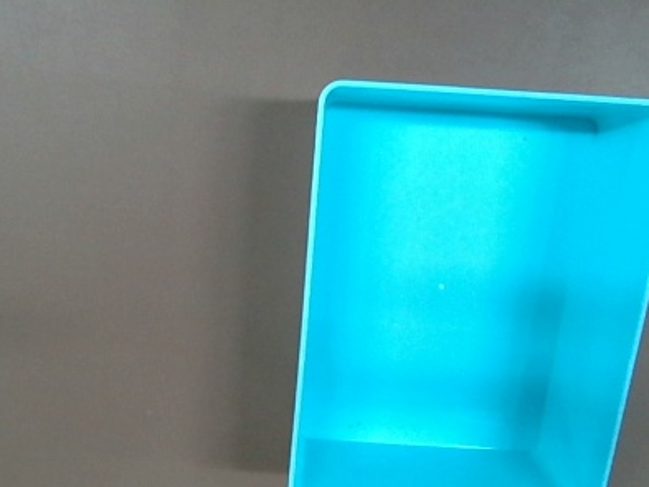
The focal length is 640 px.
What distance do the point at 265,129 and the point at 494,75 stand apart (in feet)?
0.612

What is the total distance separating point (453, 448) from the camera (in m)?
0.580

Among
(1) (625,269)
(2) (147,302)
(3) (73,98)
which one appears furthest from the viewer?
(2) (147,302)

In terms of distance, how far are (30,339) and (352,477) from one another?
1.005ft

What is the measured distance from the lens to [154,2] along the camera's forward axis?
500 mm

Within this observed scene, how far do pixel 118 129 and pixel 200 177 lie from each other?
0.254ft

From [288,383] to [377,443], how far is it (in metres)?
0.100

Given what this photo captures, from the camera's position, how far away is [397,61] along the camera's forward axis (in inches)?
20.56

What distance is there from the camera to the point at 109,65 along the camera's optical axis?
0.506m

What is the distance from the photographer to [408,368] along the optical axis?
56.9cm

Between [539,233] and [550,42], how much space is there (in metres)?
0.151

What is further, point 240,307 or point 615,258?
point 240,307

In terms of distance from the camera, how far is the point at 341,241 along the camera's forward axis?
54.5 cm

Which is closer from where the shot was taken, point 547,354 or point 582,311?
point 582,311

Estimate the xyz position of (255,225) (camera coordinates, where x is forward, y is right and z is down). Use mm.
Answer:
(539, -59, -15)

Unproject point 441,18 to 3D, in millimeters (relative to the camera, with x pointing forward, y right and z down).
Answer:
(519, 89, -174)

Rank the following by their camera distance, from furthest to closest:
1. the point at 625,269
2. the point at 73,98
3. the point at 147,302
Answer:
the point at 147,302 > the point at 73,98 > the point at 625,269

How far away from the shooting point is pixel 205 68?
1.680ft

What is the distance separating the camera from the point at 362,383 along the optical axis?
0.570 metres

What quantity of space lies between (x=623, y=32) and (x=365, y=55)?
0.200m

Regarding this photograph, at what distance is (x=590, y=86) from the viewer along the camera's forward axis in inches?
21.13

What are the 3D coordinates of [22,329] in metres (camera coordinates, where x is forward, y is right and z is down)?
(0.541, -0.269, 0.076)

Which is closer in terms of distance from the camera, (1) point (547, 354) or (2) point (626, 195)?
(2) point (626, 195)
